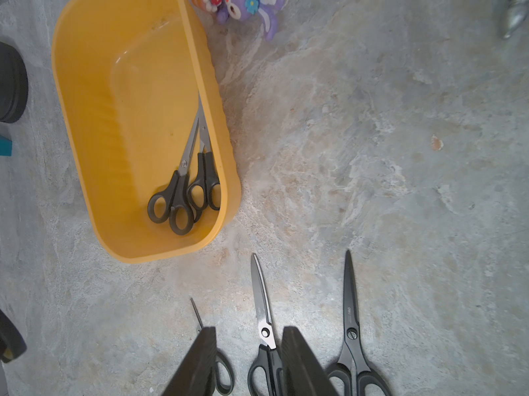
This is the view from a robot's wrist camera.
[request] Is the yellow box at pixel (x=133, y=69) to your left, gripper-wise? Answer yes or no.
[reply] yes
[request] How far to go forward till I'm level with the yellow box?
[reply] 256 mm
[request] Quick one: in the hand's frame, is the yellow box up or down from the tool line, and how far?
[reply] 109 mm up
